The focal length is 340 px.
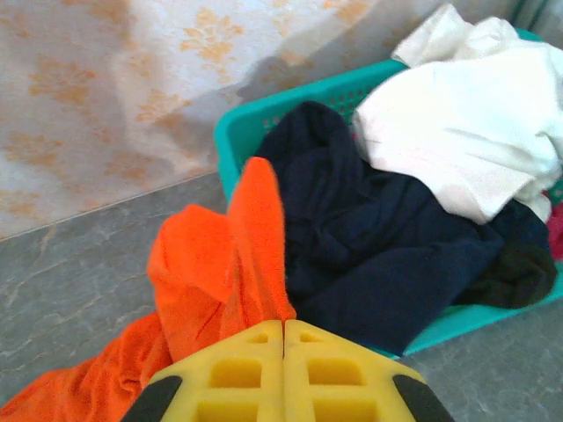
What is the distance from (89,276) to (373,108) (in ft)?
1.163

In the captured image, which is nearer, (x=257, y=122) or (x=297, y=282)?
(x=297, y=282)

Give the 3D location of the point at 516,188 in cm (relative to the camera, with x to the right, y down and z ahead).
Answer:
(18.3, -1.5, 27.0)

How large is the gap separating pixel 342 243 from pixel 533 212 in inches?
6.74

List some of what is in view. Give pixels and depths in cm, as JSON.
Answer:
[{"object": "dark navy t-shirt", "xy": [377, 229], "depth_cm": 27.1}, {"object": "white t-shirt", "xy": [458, 132], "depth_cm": 29.3}]

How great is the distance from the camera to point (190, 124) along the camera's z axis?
39.4 cm

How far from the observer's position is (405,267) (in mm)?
242

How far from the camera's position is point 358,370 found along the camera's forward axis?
0.069 m

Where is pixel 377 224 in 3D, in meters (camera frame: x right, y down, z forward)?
(0.073, 0.013, 0.272)

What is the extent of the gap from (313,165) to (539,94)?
0.188 m

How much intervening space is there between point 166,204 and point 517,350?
0.398 metres

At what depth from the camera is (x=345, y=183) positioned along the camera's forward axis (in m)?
0.296

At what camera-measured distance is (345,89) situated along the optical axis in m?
0.350

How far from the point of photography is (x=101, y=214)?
0.429 m

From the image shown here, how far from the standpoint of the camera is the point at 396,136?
305 millimetres

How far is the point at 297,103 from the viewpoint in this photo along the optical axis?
0.348m

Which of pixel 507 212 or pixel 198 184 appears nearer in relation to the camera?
pixel 507 212

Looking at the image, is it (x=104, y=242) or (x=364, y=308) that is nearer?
(x=364, y=308)
